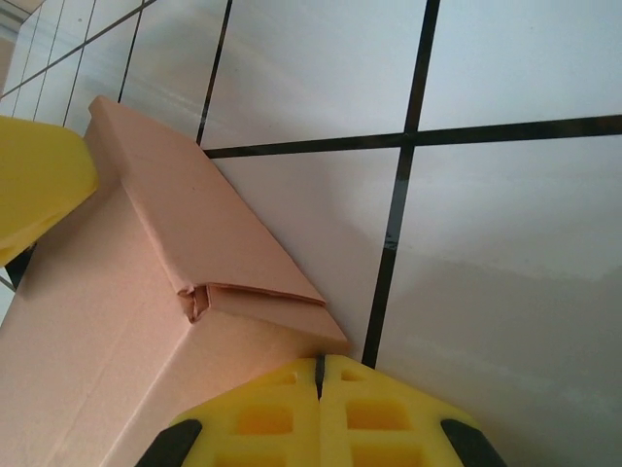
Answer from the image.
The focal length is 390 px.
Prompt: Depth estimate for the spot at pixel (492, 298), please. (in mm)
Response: About 79 mm from the camera.

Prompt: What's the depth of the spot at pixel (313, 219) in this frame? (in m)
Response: Roughly 0.114 m.

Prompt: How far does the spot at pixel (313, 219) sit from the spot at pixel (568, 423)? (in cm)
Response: About 7.5 cm apart.

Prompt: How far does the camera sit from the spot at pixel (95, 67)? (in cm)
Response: It's 27.2 cm away.

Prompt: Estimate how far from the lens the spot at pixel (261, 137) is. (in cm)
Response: Its depth is about 13.6 cm.

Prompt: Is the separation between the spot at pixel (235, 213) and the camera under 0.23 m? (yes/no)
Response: yes

